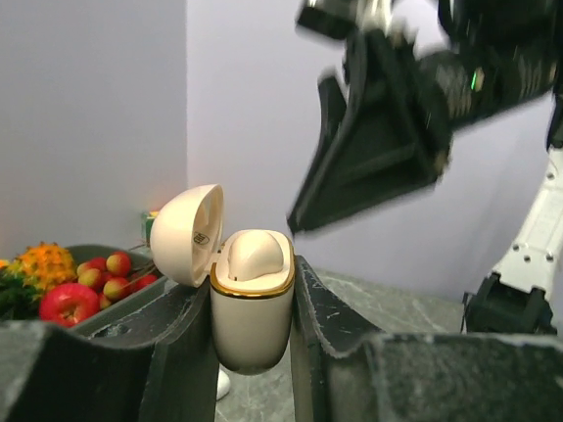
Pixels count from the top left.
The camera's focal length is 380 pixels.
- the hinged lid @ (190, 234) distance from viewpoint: 9.4 cm
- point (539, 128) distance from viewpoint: 63.9 cm
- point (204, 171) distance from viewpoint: 99.8 cm
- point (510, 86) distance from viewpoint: 25.3 cm
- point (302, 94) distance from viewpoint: 82.7 cm
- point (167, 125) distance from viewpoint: 94.2 cm
